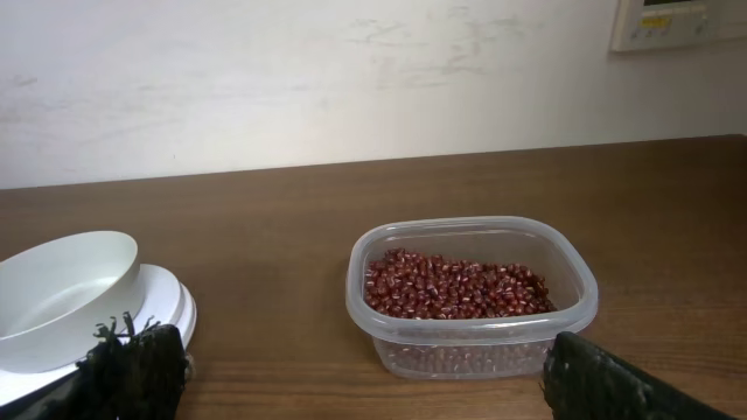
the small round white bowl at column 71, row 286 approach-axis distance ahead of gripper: 19.6 cm
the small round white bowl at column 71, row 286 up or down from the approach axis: Down
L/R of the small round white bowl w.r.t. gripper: Left
